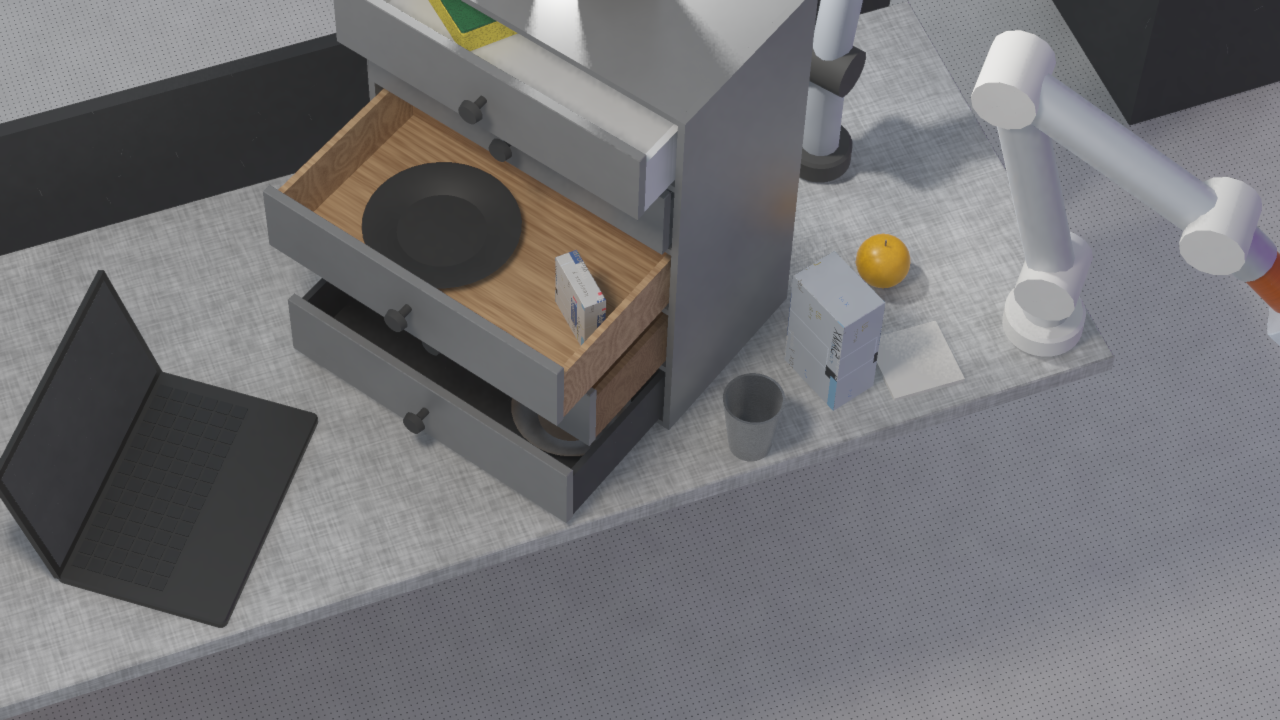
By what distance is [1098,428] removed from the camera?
4.72 meters

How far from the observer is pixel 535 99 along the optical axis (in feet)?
10.43

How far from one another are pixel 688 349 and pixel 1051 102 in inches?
19.93

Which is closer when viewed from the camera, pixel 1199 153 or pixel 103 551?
pixel 103 551

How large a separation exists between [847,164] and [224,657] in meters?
1.27

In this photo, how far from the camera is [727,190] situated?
335.4 cm

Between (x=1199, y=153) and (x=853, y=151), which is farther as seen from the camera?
(x=1199, y=153)

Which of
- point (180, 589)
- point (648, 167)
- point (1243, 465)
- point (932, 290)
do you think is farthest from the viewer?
point (1243, 465)

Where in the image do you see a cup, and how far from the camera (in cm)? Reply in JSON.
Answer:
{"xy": [752, 414], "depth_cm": 359.3}

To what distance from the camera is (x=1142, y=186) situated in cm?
337.2

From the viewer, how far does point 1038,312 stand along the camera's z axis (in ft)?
11.89

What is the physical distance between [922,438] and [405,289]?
5.084ft

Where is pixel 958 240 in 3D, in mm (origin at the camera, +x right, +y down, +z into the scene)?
(394, -148, 3781)

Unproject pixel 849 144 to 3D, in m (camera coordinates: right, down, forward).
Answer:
(0.262, -0.270, 3.821)

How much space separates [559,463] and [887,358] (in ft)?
1.52

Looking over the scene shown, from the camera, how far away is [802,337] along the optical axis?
3.60 metres

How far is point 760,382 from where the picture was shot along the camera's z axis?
355.0 cm

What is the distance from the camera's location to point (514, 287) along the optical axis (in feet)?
11.26
